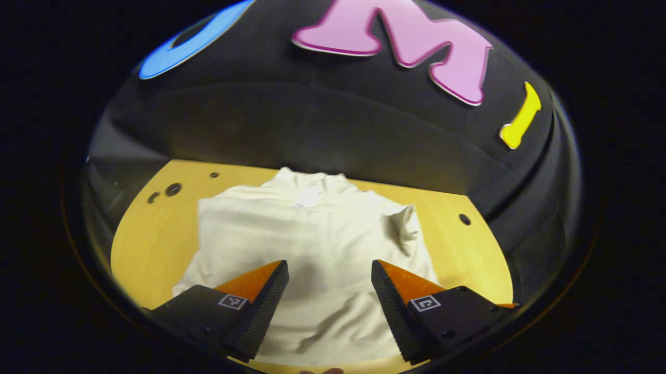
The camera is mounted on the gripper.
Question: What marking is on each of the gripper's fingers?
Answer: Each finger has a small white square outline with a symbol inside it.

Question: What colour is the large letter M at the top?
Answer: Pink

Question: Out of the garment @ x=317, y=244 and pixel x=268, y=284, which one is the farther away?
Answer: The garment @ x=317, y=244

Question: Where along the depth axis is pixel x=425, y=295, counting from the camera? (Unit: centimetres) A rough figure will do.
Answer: ~7 cm

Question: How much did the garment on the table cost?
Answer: The photo can't tell.

